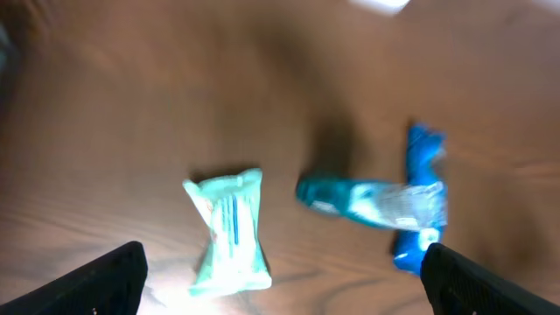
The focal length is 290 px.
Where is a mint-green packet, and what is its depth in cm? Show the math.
Position in the image: (226, 195)
Edges: (221, 177), (231, 293)
Apparent size = sqrt((231 - 221)^2 + (293 - 177)^2) = 116 px
True size ≈ 12.7 cm
Depth = focal length * true size / apparent size = 290 * 12.7 / 116 = 31.8 cm
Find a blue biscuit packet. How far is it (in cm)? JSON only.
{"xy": [424, 150], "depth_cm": 36.3}
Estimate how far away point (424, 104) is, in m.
0.41
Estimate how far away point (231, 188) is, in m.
0.29
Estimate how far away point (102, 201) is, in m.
0.29
